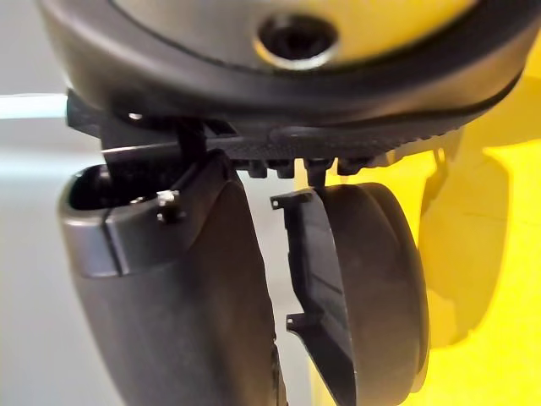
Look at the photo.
Now determine: the point at (207,123) or the point at (263,266), which is farther from the camera? Format: JSON
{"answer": "point at (263,266)"}
Could you work out the distance between the point at (258,305) and the point at (263,266), in metres? Format: JSON
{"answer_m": 0.017}
delta depth the point at (291,159) vs the point at (151,249), in metres? Format: JSON
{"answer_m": 0.069}
What is the distance between the camera and the point at (258,305), in metres? Format: JSON
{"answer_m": 0.079}
How much distance separates the camera from the point at (361,366), in metres? Format: JSON
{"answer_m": 0.112}
